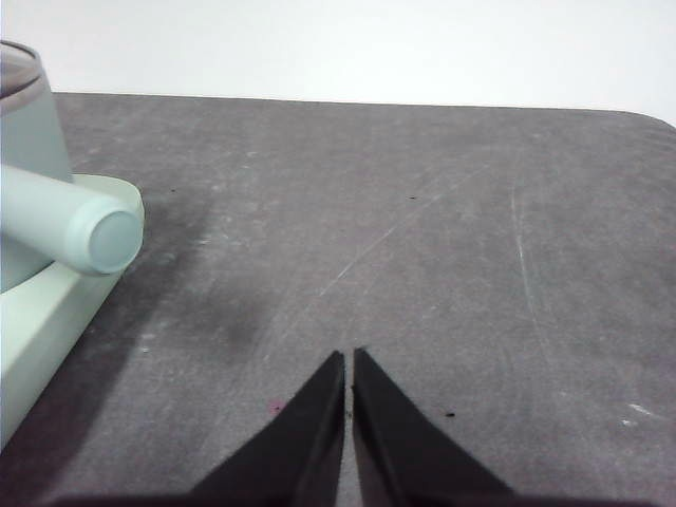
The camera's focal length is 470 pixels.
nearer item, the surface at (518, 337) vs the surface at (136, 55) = surface at (518, 337)
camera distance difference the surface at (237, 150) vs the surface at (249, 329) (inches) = 9.1
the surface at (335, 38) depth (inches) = 25.1
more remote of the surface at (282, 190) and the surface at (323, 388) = surface at (282, 190)
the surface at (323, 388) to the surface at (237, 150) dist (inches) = 18.4
